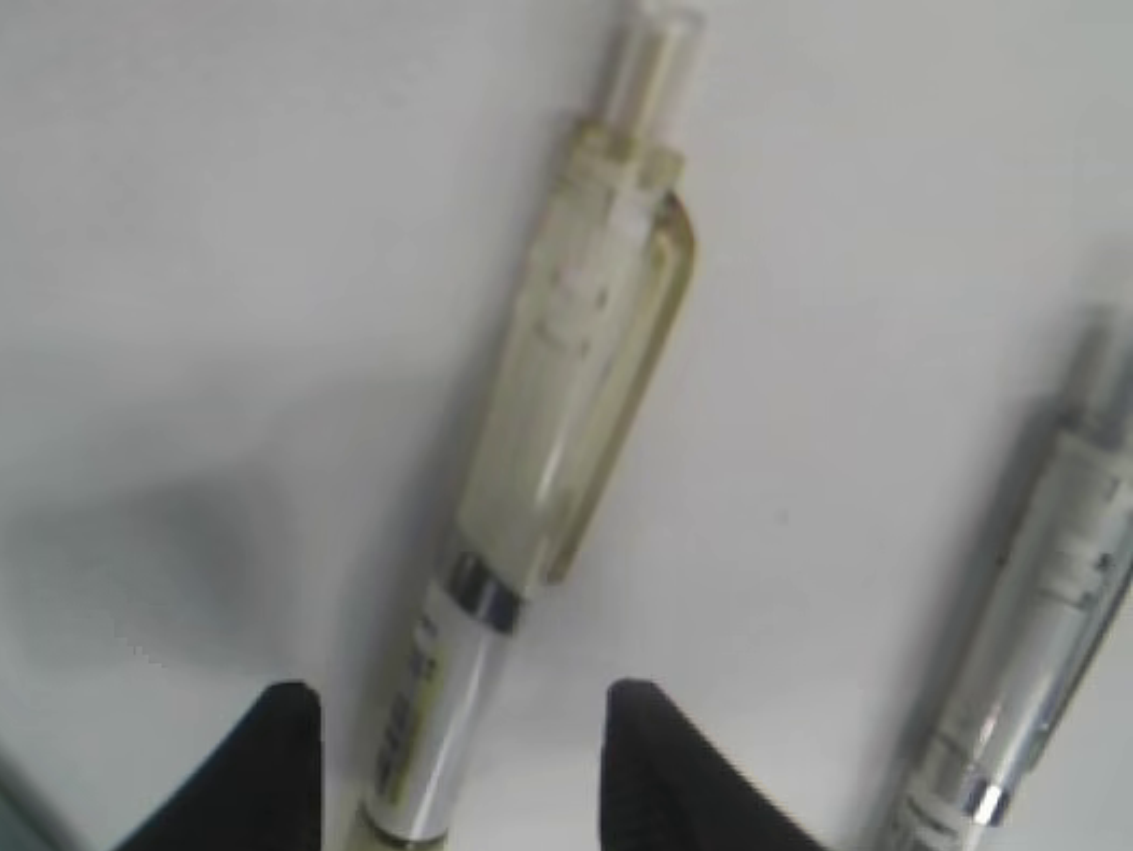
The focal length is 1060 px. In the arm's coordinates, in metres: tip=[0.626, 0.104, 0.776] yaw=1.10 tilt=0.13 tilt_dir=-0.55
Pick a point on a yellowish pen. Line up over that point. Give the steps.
Yellowish pen: at (509, 584)
Spot straight below the gripper: (464, 743)
Gap right in the picture ≈ 0.004 m
Gap up in the picture ≈ 0.022 m
Picture right, in the arm's axes = (cos(yaw), sin(yaw)) = (cos(1.10), sin(1.10)) = (0.454, 0.891)
Picture up, in the arm's axes = (-sin(yaw), cos(yaw)) = (-0.891, 0.454)
Move = gap right · picture right + gap up · picture up = 0.004 · (0.454, 0.891) + 0.022 · (-0.891, 0.454) = (-0.018, 0.014) m
New position = tip + move = (0.626, 0.104) + (-0.018, 0.014) = (0.608, 0.118) m
Distance to move = √((-0.018)² + 0.014²) = 0.023 m
Lined up already (within 0.02 m)? 0.023 ≥ 0.02, so no
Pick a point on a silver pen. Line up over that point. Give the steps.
Silver pen: at (1015, 671)
Spot straight below the gripper: (464, 743)
Gap right in the picture ≈ 0.063 m
Gap up in the picture ≈ 0.009 m
Picture right, in the arm's axes = (cos(yaw), sin(yaw)) = (cos(1.10), sin(1.10)) = (0.454, 0.891)
Picture up, in the arm's axes = (-sin(yaw), cos(yaw)) = (-0.891, 0.454)
Move = gap right · picture right + gap up · picture up = 0.063 · (0.454, 0.891) + 0.009 · (-0.891, 0.454) = (0.021, 0.060) m
New position = tip + move = (0.626, 0.104) + (0.021, 0.060) = (0.647, 0.164) m
Distance to move = √(0.021² + 0.060²) = 0.064 m
Lined up already (within 0.02 m)? 0.064 ≥ 0.02, so no
